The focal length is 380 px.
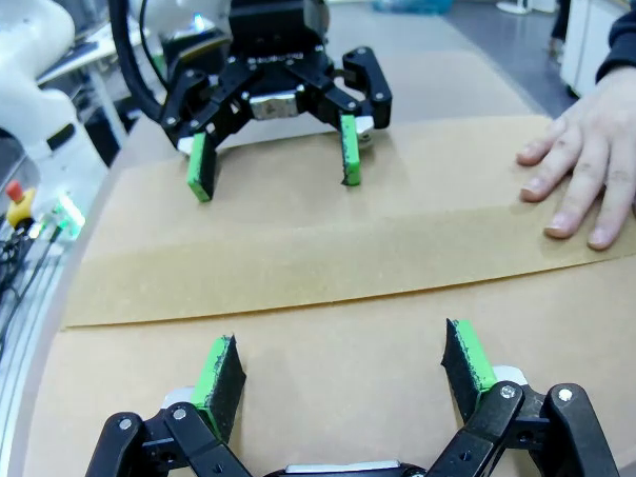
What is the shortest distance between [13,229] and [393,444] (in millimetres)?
907

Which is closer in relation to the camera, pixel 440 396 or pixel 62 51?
pixel 440 396

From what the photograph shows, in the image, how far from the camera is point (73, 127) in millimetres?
536

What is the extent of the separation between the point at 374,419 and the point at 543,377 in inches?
3.18

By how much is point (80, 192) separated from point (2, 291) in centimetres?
26.5

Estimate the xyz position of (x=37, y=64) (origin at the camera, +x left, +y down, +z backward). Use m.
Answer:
(0.441, -0.279, -0.445)

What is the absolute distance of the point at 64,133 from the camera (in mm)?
521

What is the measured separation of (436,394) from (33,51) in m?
0.677

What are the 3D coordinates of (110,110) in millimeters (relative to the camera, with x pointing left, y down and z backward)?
(995, -625, -1593)

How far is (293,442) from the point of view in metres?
0.142

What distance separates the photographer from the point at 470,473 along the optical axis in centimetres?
6.9

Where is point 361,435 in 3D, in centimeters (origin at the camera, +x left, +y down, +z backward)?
(-1.8, 8.0, -14.1)

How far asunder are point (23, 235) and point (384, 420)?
2.628ft

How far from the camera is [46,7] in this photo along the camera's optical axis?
45.3 centimetres

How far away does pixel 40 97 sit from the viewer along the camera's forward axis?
457 millimetres

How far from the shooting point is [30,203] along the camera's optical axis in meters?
0.649

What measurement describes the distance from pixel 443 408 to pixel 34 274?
704 mm

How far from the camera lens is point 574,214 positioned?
220 millimetres

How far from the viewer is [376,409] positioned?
0.148 meters
